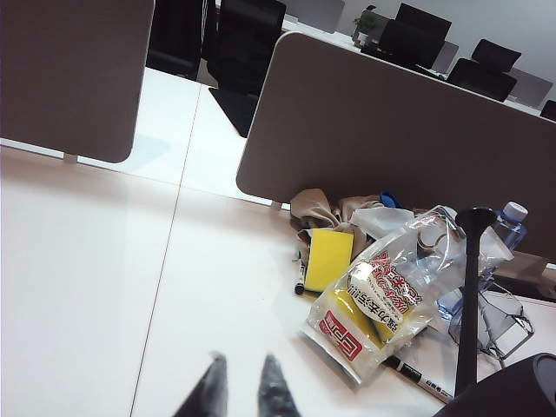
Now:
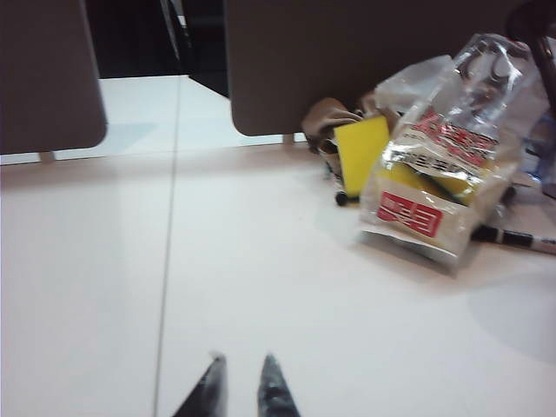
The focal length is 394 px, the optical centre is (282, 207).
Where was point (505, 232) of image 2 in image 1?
[404, 365]
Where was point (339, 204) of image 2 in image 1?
[296, 293]
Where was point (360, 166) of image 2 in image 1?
[322, 269]
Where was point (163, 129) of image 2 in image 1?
[175, 153]
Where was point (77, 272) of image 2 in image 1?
[81, 300]
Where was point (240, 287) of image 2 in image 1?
[201, 354]
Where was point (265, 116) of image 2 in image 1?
[264, 185]
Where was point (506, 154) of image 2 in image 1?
[424, 310]
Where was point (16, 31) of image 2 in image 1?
[83, 59]
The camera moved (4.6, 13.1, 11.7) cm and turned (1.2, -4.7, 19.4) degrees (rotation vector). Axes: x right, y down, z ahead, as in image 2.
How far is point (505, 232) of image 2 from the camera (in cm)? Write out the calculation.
In image 1: (404, 365)
Lens distortion: small
Corrected for the turn = (404, 365) rotated by (-1.2, 4.7, -19.4) degrees = (491, 323)
Disparity in y = 323 - 232 = 91 px
Pixels from centre = 323 - 207 = 116 px
Depth = (focal length * move down - pixels from centre * move ahead) / disparity = (394 * 13.1 - 116 * 11.7) / 91 = (5161.4 - 1357.2) / 91 = 3804.2 / 91 = 41.8 cm
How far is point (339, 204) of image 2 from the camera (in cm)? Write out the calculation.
In image 1: (296, 293)
Lens distortion: small
Corrected for the turn = (296, 293) rotated by (-1.2, 4.7, -19.4) degrees = (358, 287)
Disparity in y = 287 - 204 = 83 px
Pixels from centre = 287 - 207 = 80 px
Depth = (focal length * move down - pixels from centre * move ahead) / disparity = (394 * 13.1 - 80 * 11.7) / 83 = (5161.4 - 936) / 83 = 4225.4 / 83 = 50.9 cm
